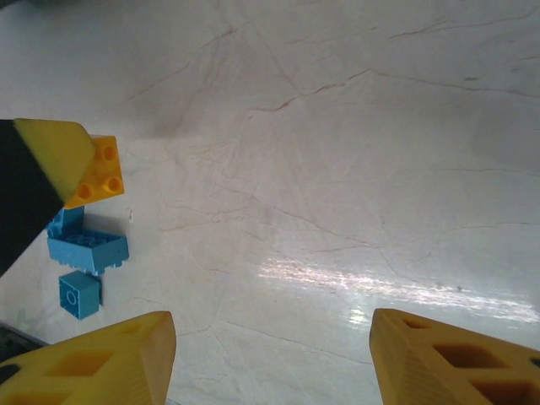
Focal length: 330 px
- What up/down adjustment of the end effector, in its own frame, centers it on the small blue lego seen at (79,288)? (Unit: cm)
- down 12.1 cm
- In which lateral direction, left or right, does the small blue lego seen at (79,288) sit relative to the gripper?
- left
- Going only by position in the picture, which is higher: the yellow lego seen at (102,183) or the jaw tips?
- the yellow lego seen at (102,183)
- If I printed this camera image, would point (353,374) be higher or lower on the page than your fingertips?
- lower
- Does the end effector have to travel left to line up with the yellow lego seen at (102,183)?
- yep
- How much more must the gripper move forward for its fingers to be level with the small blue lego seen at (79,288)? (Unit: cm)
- 15.6 cm
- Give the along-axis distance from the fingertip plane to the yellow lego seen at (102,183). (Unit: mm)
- 92 mm
